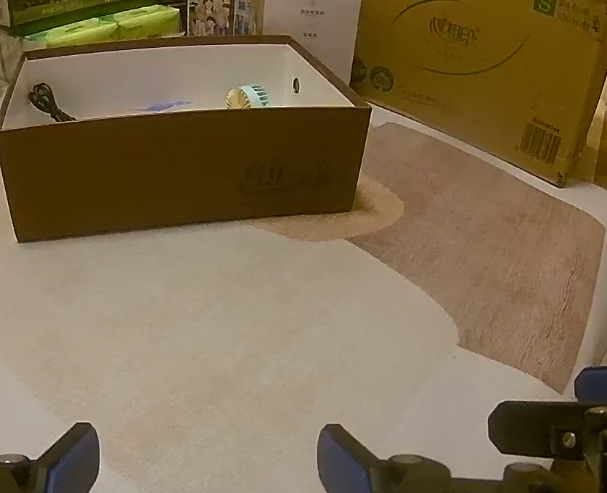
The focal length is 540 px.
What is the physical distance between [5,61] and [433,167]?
0.687 metres

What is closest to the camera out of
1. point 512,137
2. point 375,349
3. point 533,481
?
point 533,481

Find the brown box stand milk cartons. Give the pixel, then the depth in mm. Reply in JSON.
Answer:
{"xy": [186, 169], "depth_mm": 478}

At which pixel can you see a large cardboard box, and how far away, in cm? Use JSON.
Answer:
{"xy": [477, 24], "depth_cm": 67.7}

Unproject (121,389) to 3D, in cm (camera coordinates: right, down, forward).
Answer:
(-12.6, 10.0, 35.6)

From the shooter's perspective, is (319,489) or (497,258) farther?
(497,258)

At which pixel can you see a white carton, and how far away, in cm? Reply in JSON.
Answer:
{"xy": [306, 19], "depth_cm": 69.2}

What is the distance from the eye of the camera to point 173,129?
1.478 ft

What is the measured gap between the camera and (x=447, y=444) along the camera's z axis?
1.183ft

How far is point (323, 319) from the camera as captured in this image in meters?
0.443

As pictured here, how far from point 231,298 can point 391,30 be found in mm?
524

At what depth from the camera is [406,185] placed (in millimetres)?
640

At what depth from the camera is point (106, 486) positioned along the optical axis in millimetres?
295

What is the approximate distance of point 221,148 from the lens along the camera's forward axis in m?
0.478

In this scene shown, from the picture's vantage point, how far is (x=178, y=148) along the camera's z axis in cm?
46.3

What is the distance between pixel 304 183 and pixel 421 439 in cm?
27.5

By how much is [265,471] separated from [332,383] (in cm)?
9.1

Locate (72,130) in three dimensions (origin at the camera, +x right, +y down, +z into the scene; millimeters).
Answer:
(-188, -101, 417)

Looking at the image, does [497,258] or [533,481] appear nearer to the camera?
[533,481]

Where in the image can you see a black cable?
(48, 103)

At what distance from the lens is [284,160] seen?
509 mm

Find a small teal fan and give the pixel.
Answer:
(248, 98)
